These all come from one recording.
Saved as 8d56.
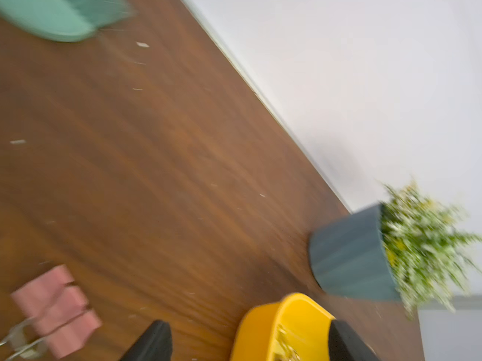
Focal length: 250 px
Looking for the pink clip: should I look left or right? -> left
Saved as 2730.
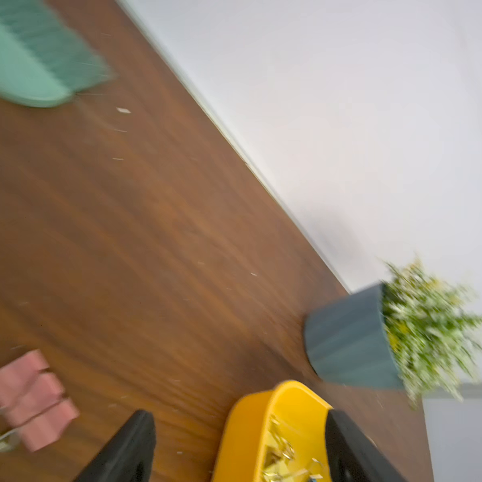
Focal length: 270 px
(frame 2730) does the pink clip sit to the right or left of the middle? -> left
